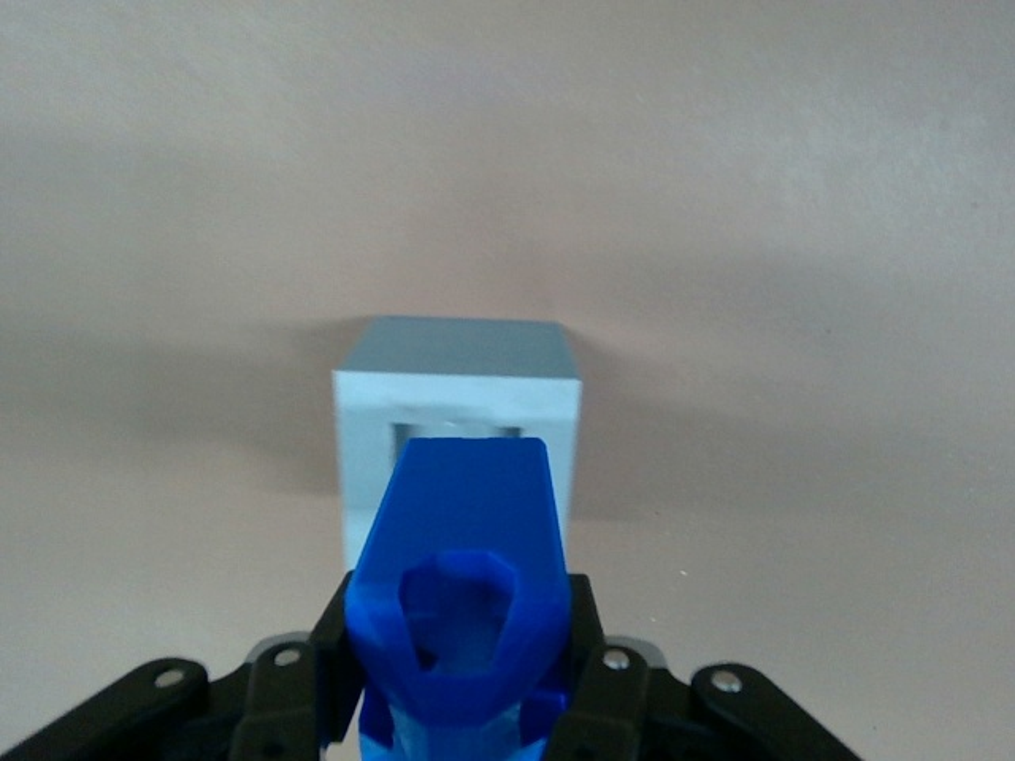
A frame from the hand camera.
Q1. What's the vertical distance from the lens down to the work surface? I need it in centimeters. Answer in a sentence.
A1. The lens's height over the work surface is 28.6 cm.

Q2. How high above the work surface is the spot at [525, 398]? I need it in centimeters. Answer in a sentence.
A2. Relative to the work surface, the height of the spot at [525, 398] is 7.8 cm.

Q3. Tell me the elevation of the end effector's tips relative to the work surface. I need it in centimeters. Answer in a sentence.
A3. The fingertips are 16.0 cm off the work surface.

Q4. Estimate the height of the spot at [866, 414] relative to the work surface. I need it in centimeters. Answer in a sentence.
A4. The spot at [866, 414] is 0.0 cm above the work surface.

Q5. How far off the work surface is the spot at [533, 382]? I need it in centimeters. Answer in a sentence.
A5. Relative to the work surface, the height of the spot at [533, 382] is 8.0 cm.

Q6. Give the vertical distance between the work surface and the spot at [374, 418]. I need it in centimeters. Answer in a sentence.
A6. Measured up from the work surface, the spot at [374, 418] is at 7.7 cm.

